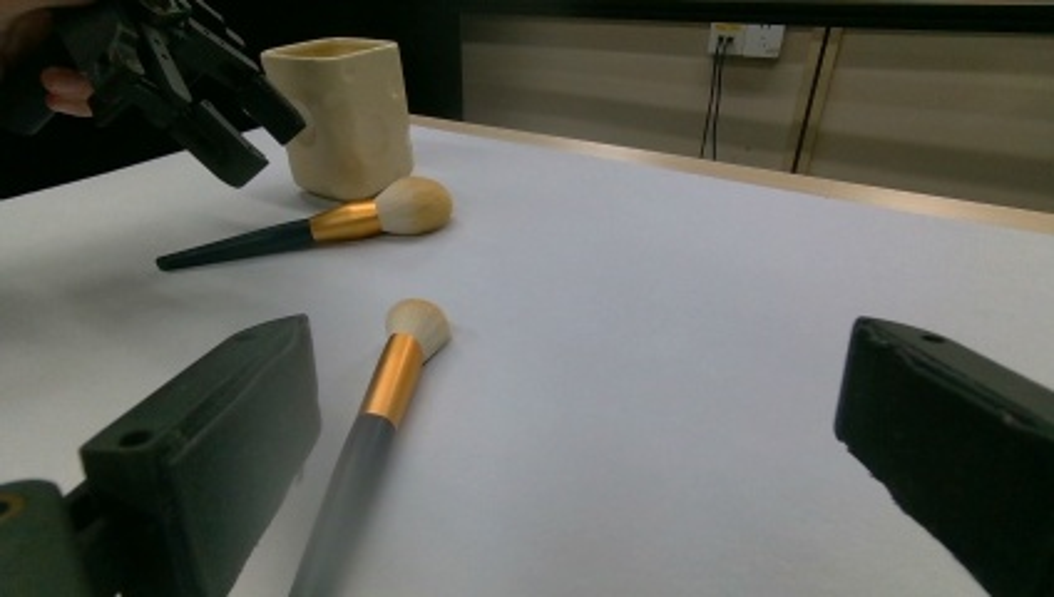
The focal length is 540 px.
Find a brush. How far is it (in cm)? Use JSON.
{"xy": [411, 207], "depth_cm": 36.3}
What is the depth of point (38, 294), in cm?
32.6
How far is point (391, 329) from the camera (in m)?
0.253
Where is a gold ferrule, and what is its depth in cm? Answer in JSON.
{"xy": [396, 374], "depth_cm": 22.9}
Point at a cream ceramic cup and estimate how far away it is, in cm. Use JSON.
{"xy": [334, 75], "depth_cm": 37.1}
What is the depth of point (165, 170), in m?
0.510
